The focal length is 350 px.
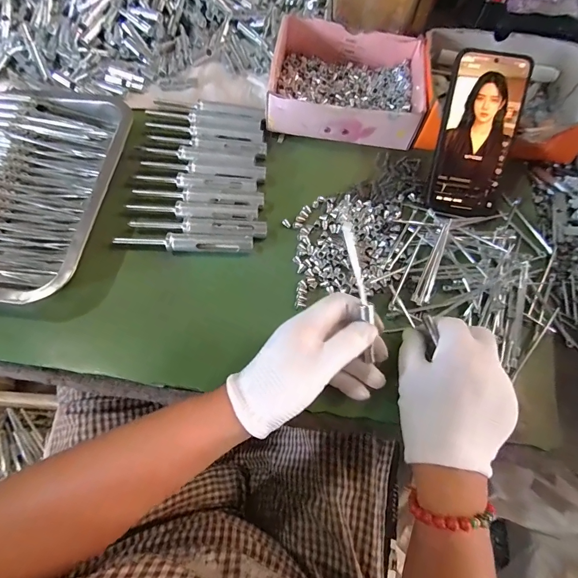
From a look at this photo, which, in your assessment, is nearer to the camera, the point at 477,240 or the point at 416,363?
the point at 416,363

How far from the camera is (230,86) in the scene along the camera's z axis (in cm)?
45.9

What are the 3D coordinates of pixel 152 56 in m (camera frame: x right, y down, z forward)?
(-0.183, -0.311, 0.464)

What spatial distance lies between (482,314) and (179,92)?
1.461 ft

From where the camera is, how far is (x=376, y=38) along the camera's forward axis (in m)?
0.43

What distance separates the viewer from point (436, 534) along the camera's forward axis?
0.805ft

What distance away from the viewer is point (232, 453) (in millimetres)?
471

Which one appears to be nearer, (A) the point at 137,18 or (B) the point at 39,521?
(B) the point at 39,521

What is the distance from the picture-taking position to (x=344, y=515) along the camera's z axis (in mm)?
376

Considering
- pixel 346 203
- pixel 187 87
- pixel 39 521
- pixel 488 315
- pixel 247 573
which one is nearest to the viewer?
pixel 39 521

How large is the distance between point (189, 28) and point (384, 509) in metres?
0.66

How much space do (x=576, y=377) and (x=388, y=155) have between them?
0.979ft

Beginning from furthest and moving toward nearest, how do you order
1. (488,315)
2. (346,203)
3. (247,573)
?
(346,203) > (488,315) > (247,573)

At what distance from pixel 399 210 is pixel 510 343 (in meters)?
0.17

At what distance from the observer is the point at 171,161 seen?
39.9 centimetres

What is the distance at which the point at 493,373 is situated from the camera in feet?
0.87

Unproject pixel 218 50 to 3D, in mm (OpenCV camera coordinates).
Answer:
(-95, -322, 467)

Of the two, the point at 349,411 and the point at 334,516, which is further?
the point at 334,516

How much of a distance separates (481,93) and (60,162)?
0.47 metres

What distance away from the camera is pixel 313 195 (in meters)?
0.40

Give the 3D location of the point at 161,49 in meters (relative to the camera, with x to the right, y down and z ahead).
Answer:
(-0.172, -0.323, 0.467)

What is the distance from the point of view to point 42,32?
0.45 m

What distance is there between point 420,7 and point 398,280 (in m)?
0.35
